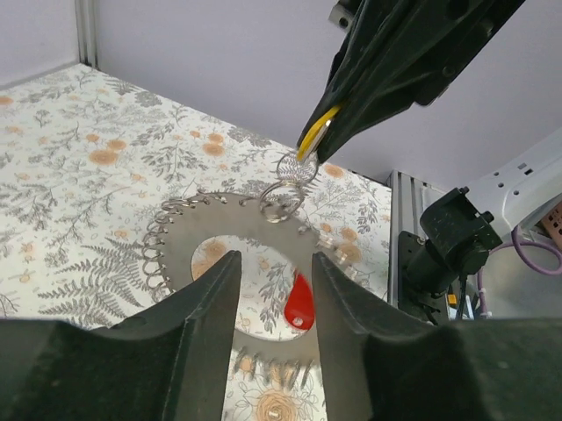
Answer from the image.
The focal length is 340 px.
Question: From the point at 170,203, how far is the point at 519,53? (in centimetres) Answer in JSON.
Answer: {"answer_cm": 63.3}

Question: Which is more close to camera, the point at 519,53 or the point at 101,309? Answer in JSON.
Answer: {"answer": "point at 101,309"}

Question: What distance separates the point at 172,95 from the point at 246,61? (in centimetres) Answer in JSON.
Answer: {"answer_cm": 19.9}

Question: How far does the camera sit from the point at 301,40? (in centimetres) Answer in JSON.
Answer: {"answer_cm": 65.1}

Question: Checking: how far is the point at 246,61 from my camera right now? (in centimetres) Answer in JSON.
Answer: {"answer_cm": 69.8}

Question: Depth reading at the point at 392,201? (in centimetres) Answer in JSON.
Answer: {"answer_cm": 66.7}

